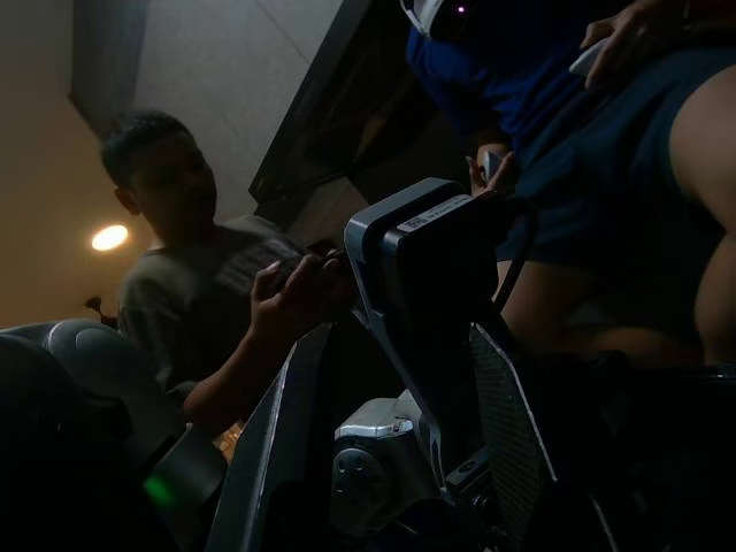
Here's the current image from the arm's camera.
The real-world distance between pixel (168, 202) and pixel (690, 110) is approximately 0.84 m.
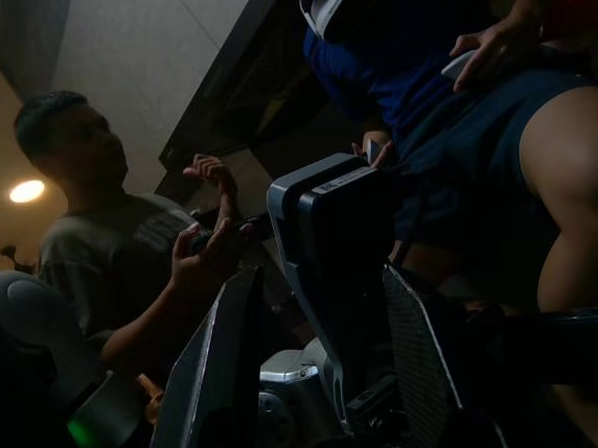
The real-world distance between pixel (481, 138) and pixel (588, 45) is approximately 0.46 m.
